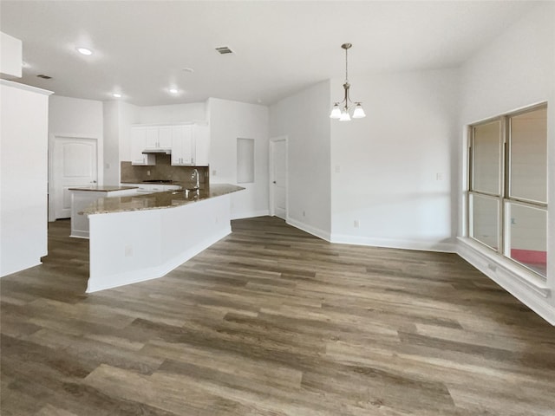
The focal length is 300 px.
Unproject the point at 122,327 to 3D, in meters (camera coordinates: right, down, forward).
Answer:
(-1.26, 0.97, 2.45)

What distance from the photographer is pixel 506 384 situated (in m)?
1.80

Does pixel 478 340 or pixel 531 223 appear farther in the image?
pixel 531 223

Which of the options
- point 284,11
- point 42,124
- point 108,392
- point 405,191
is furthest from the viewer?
point 405,191

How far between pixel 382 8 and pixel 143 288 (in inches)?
148

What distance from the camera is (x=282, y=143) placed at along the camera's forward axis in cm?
733

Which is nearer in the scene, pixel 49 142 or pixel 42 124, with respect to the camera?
pixel 42 124

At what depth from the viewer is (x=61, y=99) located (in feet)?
22.0

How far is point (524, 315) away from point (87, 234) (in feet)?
20.7

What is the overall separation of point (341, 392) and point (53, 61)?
18.5 feet

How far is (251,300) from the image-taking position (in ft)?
9.72

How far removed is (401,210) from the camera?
4918 mm

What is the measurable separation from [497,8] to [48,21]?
461 cm

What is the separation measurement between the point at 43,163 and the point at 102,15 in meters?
2.21

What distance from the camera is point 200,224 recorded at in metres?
4.74

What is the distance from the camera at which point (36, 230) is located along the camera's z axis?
4.04 meters

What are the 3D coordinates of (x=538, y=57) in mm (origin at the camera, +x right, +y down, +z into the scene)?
(2441, -1410, 2814)

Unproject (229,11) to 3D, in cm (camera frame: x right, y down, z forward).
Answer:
(-48, -198, 302)

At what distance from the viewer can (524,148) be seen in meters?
3.34

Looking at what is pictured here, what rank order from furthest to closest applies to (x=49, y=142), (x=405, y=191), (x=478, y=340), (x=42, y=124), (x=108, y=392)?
(x=49, y=142)
(x=405, y=191)
(x=42, y=124)
(x=478, y=340)
(x=108, y=392)

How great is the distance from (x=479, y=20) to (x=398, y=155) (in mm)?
2065

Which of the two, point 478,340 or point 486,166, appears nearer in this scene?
point 478,340

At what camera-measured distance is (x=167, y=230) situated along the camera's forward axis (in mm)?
3770
